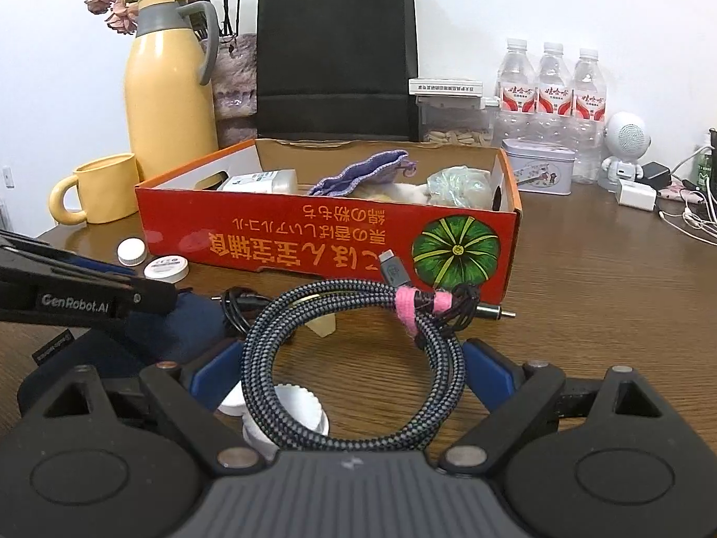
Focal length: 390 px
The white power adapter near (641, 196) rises 1.1 inches from the tabletop.
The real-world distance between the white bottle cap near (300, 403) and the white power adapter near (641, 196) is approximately 20.6 inches.
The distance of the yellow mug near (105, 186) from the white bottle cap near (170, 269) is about 9.1 inches.
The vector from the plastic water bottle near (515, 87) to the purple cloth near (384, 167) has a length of 14.8 inches.
